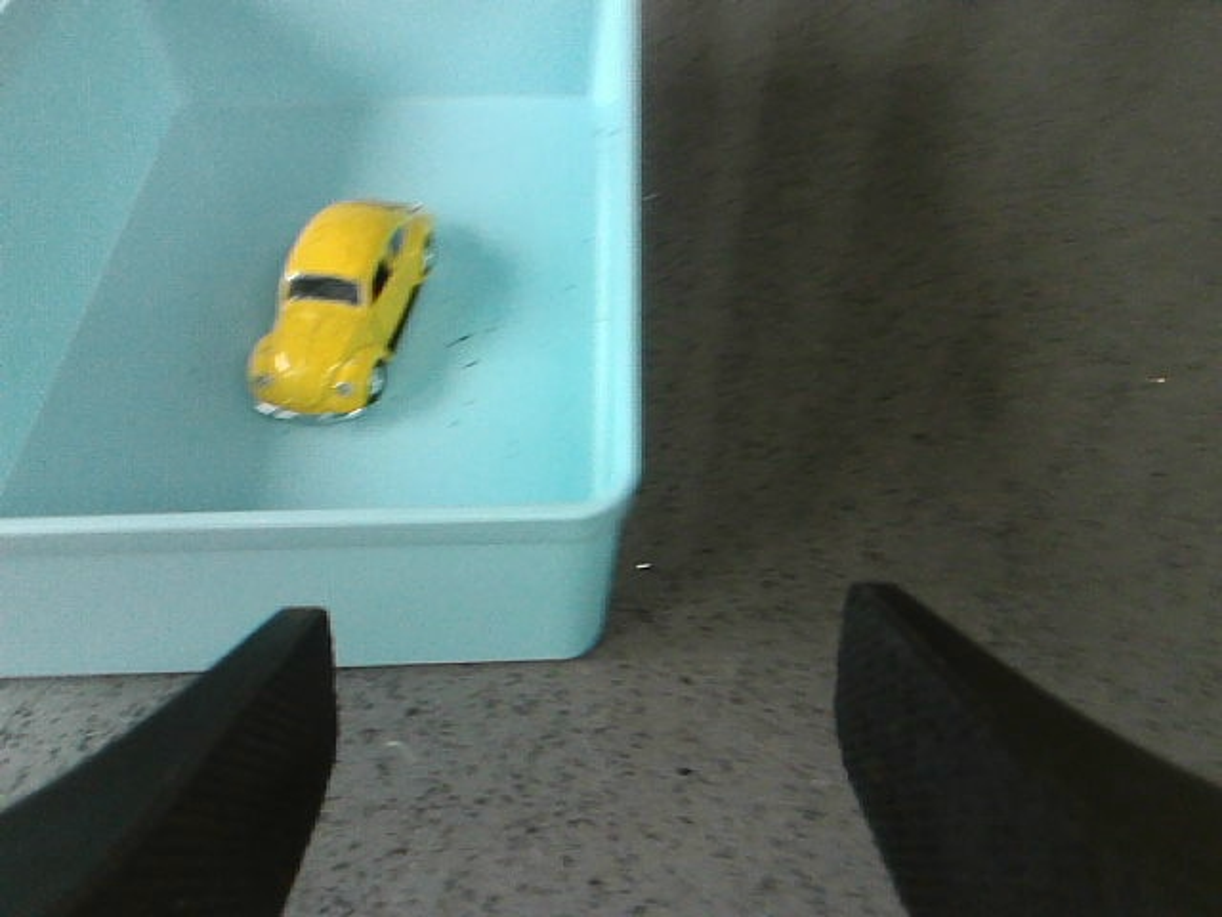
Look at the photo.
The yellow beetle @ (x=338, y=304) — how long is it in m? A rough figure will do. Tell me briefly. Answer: Estimated 0.09 meters.
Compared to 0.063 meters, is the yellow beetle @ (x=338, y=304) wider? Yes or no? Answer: No
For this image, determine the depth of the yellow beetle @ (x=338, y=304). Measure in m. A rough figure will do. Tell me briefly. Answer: About 0.35 meters.
